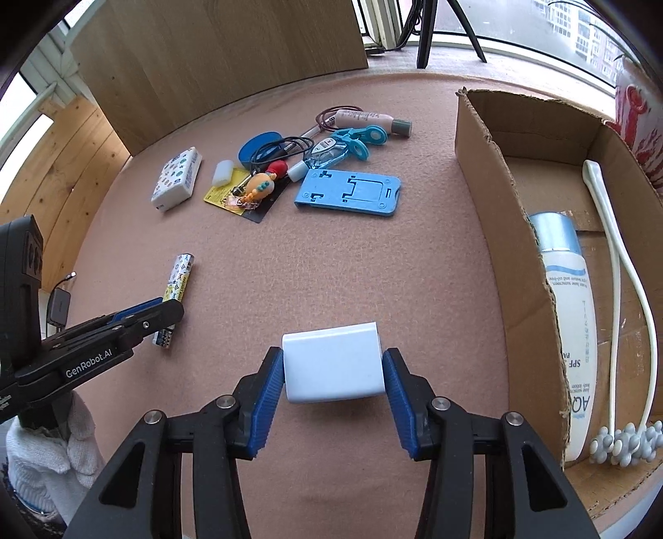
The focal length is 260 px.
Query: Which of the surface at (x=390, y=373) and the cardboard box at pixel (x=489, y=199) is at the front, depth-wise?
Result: The surface at (x=390, y=373).
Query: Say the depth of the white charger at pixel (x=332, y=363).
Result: Approx. 4.3 inches.
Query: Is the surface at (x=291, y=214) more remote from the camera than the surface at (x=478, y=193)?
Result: Yes.
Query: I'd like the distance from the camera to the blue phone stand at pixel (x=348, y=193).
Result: Approx. 7.0 inches.
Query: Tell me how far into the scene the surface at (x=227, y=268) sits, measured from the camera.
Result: Approx. 7.5 inches.
